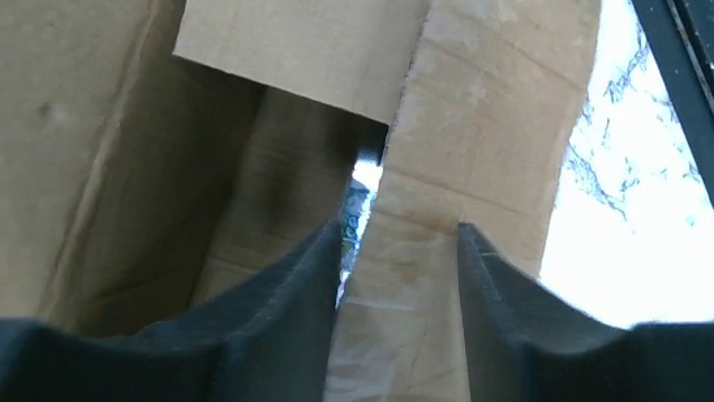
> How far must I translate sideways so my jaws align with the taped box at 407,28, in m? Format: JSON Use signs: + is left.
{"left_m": -0.002}
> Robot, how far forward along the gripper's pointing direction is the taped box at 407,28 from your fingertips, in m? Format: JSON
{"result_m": 0.067}
